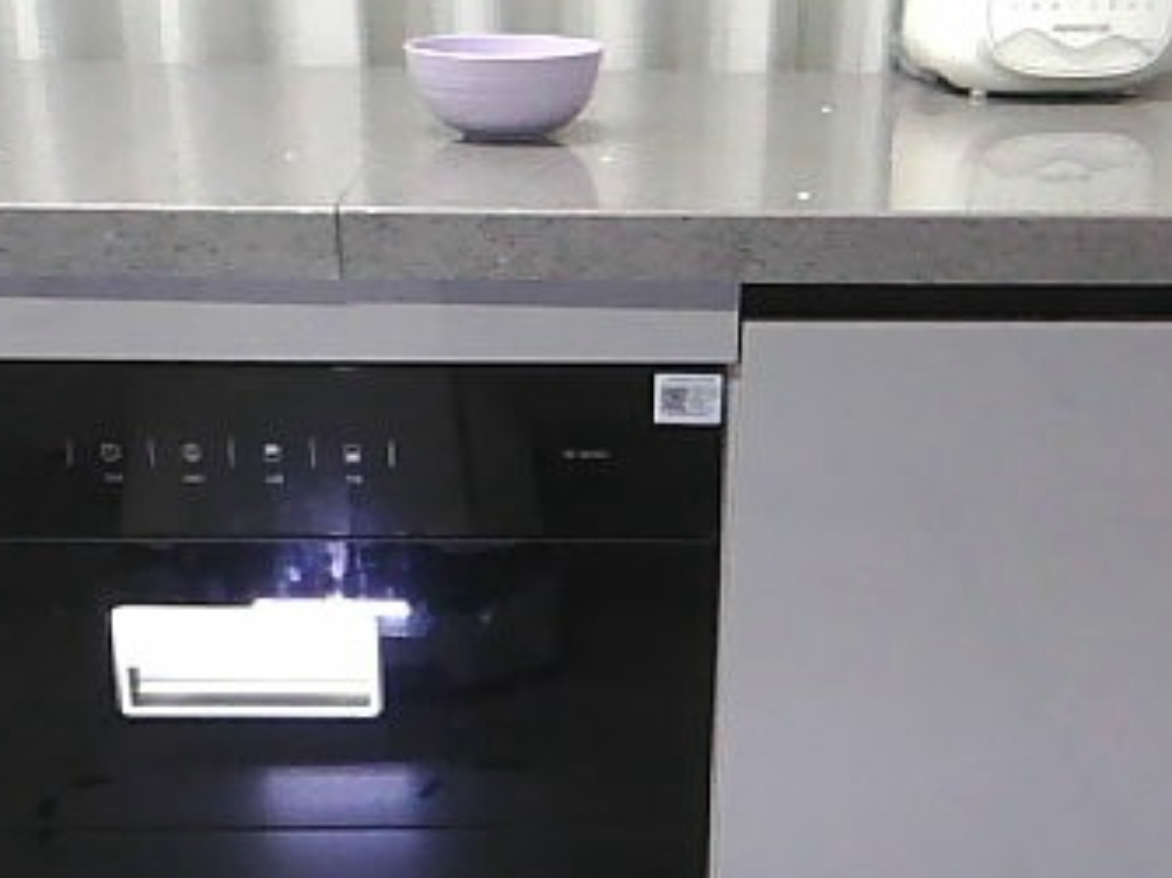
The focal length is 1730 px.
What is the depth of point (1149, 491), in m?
1.042
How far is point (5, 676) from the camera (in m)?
1.086
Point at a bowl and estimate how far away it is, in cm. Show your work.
Position in the image: (491, 82)
Endpoints: (418, 87), (592, 87)
Size in the image = 592 − 418 = 174 px
Physical size ≈ 11.4 cm
Distance = focal length × physical size / size in the image = 1730 × 11.4 / 174 = 113.3 cm
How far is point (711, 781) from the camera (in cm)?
113.1
